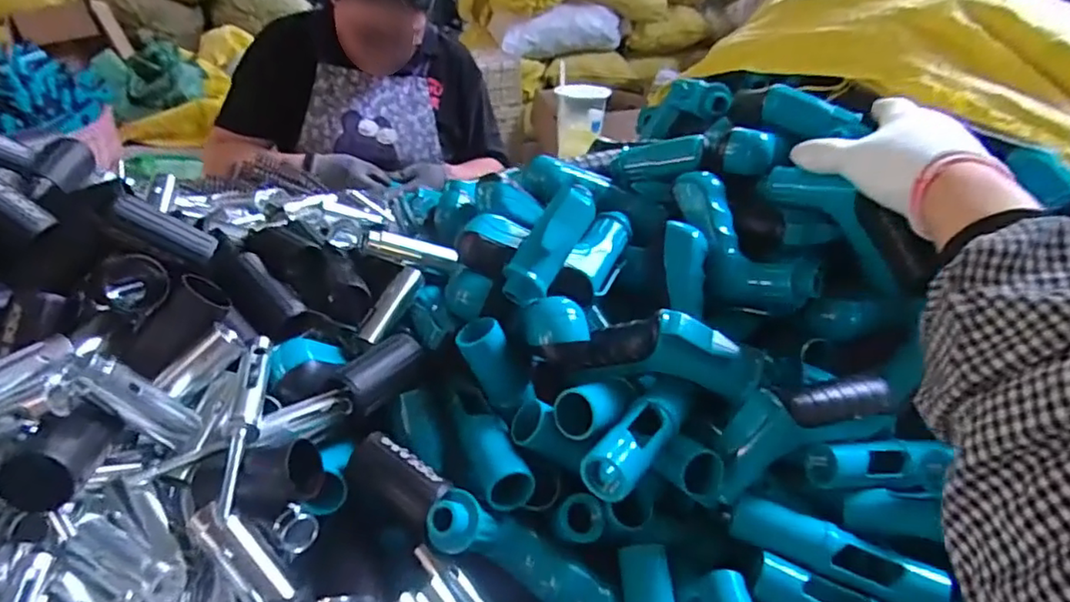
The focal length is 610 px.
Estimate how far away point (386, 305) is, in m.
0.444
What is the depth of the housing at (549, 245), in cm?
40.6
